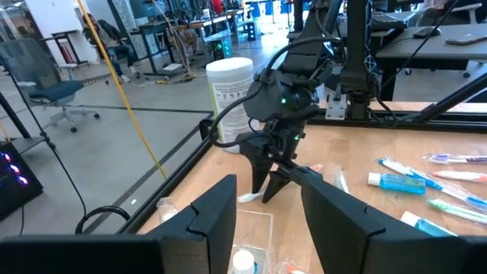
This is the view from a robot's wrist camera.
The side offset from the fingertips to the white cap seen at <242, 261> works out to 14 millimetres to the left.
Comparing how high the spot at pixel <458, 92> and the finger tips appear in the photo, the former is higher.
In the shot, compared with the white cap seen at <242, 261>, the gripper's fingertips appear higher.
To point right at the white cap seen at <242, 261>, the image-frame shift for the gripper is down.
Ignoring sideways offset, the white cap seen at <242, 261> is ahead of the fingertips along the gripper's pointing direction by 107 millimetres.
